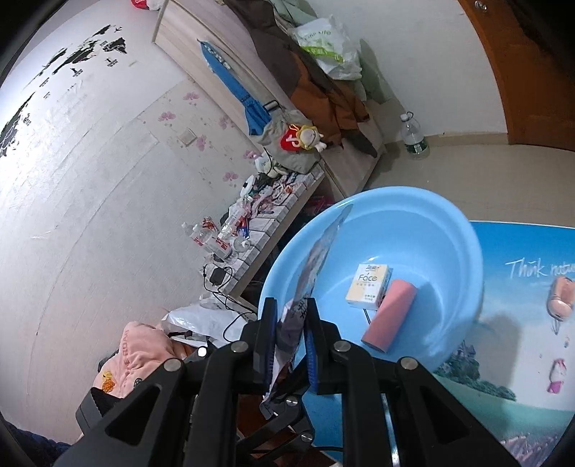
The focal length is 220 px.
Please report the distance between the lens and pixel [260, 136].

97.7 centimetres

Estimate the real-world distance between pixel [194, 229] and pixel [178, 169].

45.5 centimetres

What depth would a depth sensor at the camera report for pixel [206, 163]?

114.4 centimetres

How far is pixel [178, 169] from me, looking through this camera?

105.3 centimetres

